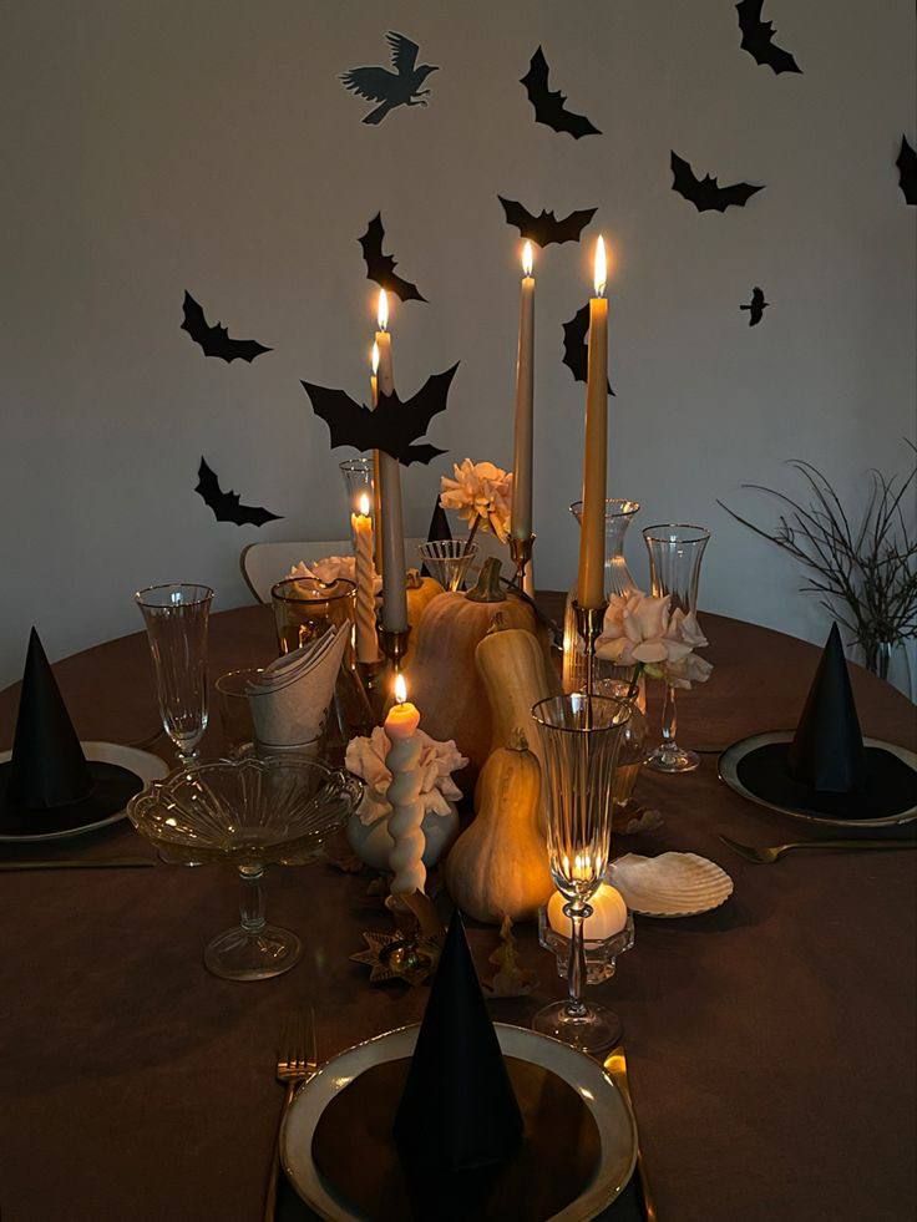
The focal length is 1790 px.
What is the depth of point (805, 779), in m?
1.672
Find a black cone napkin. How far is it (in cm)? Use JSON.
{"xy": [456, 1075], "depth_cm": 117.0}
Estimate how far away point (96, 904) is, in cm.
148.0
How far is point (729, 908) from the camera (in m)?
1.452
